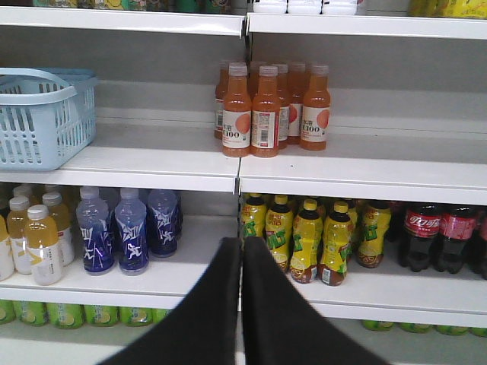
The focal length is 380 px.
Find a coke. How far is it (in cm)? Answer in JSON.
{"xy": [423, 216], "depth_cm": 90.1}
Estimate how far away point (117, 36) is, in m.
0.987
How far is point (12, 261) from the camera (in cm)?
88.6
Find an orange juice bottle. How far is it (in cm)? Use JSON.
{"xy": [316, 100], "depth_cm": 86.7}
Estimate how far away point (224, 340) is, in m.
0.065
